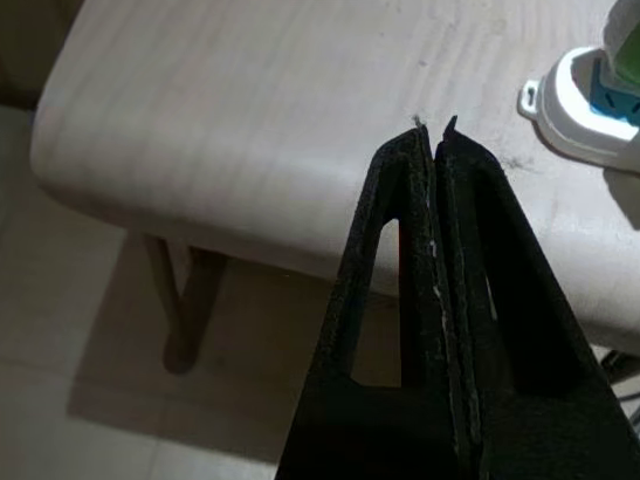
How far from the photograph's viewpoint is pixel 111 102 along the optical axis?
0.36 m

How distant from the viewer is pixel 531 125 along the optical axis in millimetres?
376

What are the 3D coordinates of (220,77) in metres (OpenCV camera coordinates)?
(-0.048, -0.079, 0.366)

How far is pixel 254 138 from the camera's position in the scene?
0.36 m

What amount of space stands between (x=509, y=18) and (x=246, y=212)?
0.18 metres

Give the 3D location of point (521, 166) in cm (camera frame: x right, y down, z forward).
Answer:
(9.9, -3.6, 36.8)

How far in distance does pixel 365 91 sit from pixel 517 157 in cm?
8.2

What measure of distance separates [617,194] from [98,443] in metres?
0.81

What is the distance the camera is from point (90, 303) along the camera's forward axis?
1036 millimetres

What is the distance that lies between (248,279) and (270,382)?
14.1 cm

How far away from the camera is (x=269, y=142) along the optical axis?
1.180ft

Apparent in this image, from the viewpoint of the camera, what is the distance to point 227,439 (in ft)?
3.30

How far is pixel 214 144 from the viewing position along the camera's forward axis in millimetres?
357

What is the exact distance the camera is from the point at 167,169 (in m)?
0.36

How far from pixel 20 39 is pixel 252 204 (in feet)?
2.23

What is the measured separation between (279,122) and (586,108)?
5.74 inches

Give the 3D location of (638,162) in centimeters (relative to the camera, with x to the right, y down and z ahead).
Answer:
(15.5, -3.8, 35.8)

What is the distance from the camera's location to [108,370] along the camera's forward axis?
101.9 centimetres
